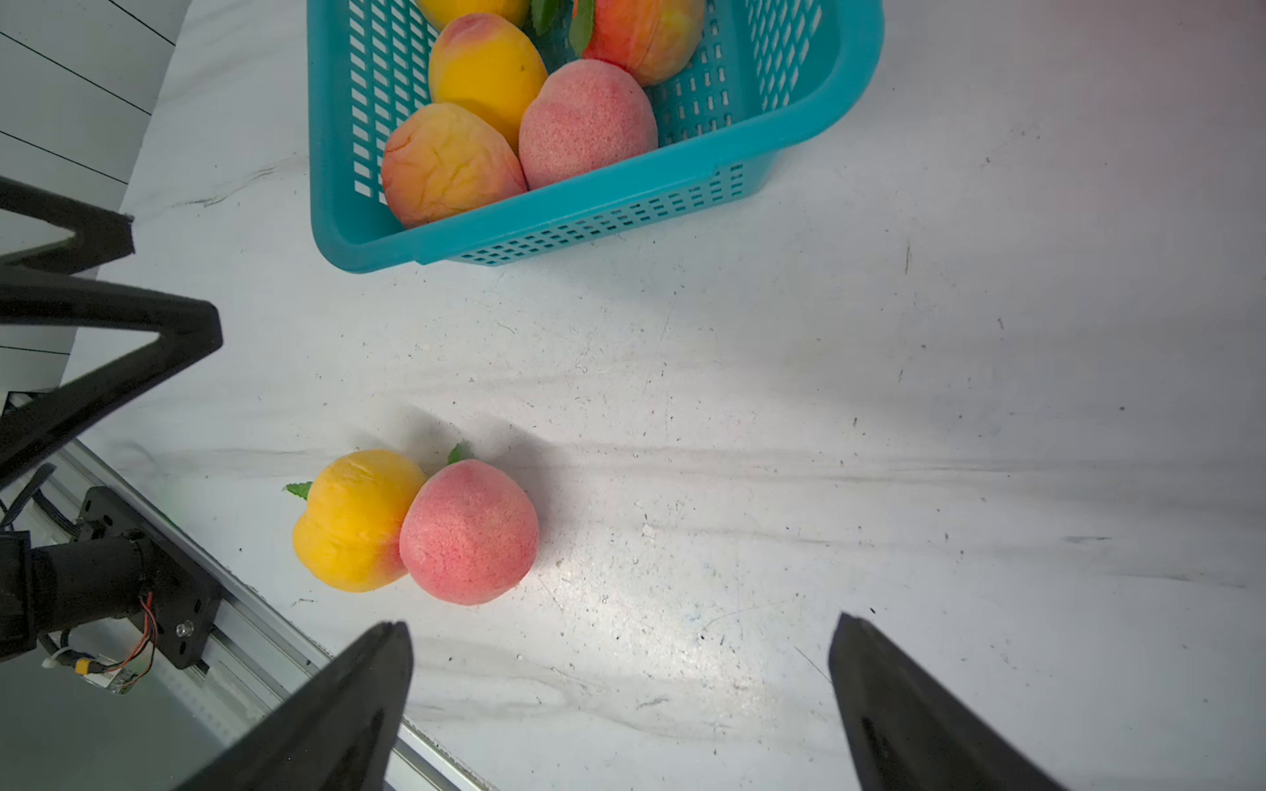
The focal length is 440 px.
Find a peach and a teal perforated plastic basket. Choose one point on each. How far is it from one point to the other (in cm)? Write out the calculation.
Peach: at (450, 166), depth ≈ 21.9 cm
Teal perforated plastic basket: at (780, 70), depth ≈ 22.7 cm
Gap in the image plane ≈ 17.3 cm
Depth gap = 22.7 - 21.9 = 0.8 cm
Distance = √(gap in the image plane² + depth gap²) = √(17.3² + 0.8²) = 17.3 cm
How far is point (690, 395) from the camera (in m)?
0.268
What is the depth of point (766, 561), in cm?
24.6
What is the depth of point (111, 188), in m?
0.488
